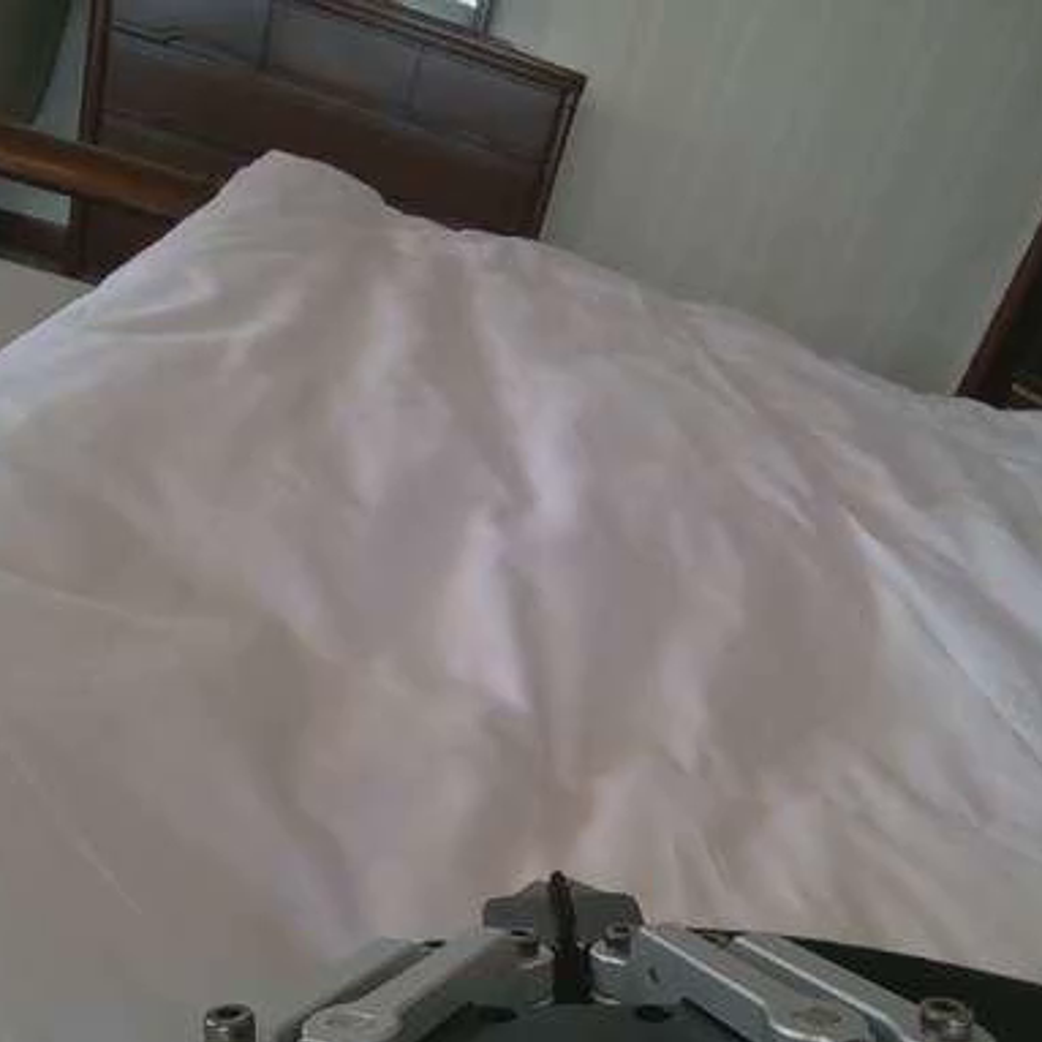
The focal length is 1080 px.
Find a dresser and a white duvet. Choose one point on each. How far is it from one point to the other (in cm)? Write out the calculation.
Dresser: at (444, 115), depth ≈ 260.7 cm
White duvet: at (376, 569), depth ≈ 40.4 cm
Difference across the image ≈ 131.3 cm
Depth difference = 260.7 − 40.4 = 220.3 cm
Distance = √(difference across the image² + depth difference²) = √(131.3² + 220.3²) = 256.5 cm
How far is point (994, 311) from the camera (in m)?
3.417
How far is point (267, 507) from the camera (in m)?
0.403
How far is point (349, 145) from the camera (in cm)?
261.7
